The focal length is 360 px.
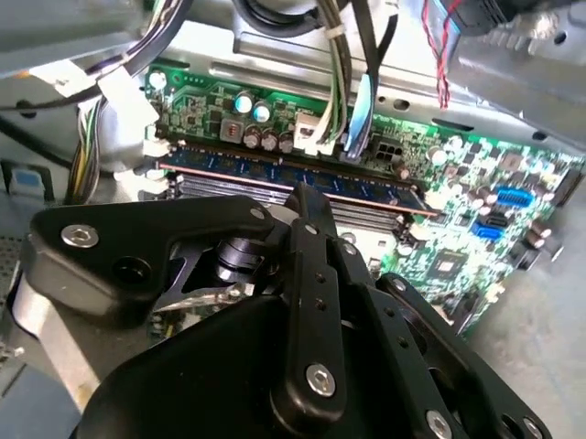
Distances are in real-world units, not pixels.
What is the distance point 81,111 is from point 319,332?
0.171 metres

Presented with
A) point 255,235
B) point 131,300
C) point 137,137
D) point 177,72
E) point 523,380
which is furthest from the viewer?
point 523,380

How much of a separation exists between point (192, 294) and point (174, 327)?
173 mm

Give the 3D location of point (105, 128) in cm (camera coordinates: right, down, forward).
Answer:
(-10.3, -5.0, 19.8)

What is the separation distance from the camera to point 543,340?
0.722 feet

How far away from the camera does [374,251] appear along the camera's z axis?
235 mm

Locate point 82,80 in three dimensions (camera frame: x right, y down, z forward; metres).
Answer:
(-0.088, -0.058, 0.151)

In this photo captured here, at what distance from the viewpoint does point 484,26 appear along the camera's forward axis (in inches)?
5.46

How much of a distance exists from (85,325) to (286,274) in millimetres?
47

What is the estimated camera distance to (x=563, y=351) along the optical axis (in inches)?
8.14

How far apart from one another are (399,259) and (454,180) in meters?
0.062

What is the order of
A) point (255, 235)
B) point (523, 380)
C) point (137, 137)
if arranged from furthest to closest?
point (523, 380), point (137, 137), point (255, 235)

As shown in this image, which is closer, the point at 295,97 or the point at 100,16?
the point at 100,16

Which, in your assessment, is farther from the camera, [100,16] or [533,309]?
[533,309]

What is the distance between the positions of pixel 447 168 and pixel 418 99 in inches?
1.65

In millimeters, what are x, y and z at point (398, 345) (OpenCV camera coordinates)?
(24, 28, 80)

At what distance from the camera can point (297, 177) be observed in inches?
7.08

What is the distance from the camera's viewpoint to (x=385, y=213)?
21.4cm

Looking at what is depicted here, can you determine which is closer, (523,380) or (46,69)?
(46,69)

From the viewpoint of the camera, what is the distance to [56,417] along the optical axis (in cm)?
16.3

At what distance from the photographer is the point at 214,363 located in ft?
0.211

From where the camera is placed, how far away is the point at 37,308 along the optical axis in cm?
6.7

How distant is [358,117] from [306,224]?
0.070 meters
